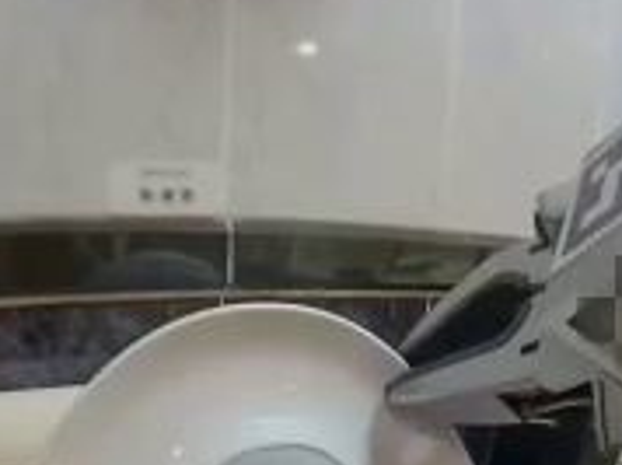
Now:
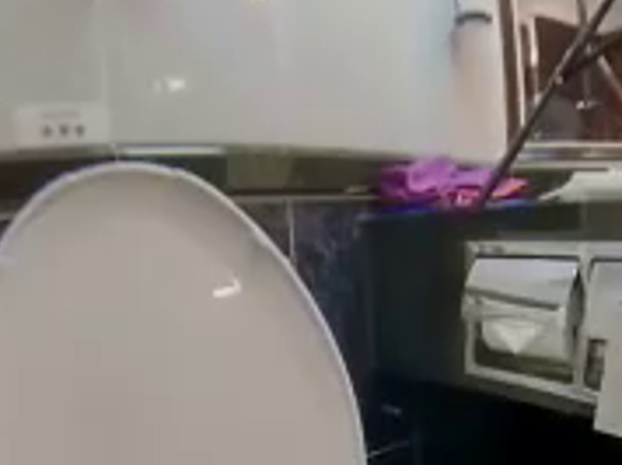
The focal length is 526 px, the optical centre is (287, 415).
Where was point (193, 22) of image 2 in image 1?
[349, 60]
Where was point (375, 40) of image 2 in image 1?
[565, 102]
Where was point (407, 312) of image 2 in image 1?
[536, 447]
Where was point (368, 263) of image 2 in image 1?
hidden
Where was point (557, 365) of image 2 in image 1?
out of view
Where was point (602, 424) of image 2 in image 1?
out of view
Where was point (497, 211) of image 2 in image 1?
out of view
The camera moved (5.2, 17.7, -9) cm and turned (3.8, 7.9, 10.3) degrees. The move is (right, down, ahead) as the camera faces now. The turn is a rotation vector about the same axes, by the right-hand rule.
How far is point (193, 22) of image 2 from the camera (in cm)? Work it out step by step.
Same point in image 1: (349, 60)
Lens distortion: too large to triangulate
Depth: about 54.9 cm
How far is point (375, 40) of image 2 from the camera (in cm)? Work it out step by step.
Same point in image 1: (565, 102)
Lens distortion: too large to triangulate
Depth: about 67.9 cm
